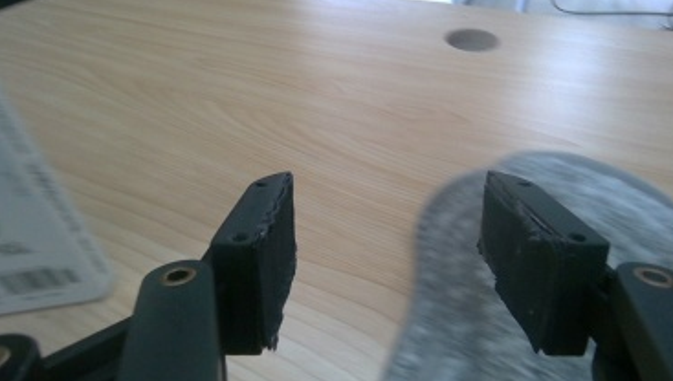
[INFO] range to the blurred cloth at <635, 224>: 0.20 meters
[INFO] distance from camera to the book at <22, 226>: 0.17 meters
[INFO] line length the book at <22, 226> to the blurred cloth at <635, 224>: 0.29 meters
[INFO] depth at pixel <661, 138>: 0.25 meters
